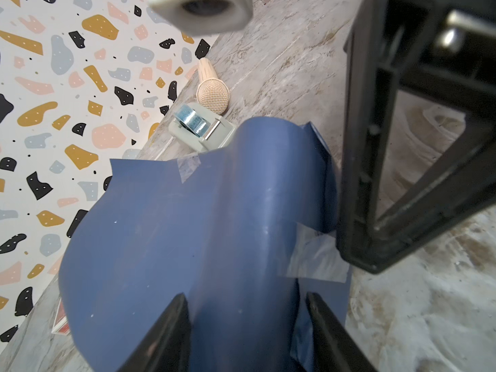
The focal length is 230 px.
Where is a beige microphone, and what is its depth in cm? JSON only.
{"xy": [212, 93], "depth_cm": 32.6}
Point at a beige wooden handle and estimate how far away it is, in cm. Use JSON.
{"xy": [205, 69], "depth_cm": 41.5}
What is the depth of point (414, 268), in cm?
12.4
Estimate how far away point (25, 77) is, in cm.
40.0
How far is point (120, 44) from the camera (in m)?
0.497
